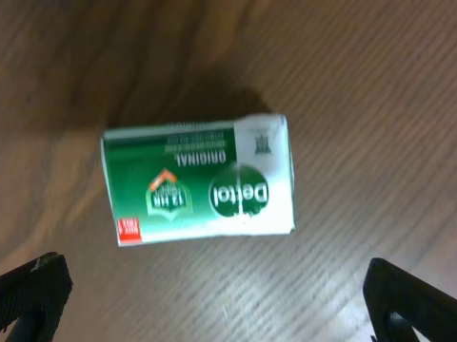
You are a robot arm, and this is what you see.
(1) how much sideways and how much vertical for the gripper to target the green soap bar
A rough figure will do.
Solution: I'd say 0.01 m to the left and 0.01 m up.
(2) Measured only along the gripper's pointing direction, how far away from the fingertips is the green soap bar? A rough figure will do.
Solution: 0.06 m.
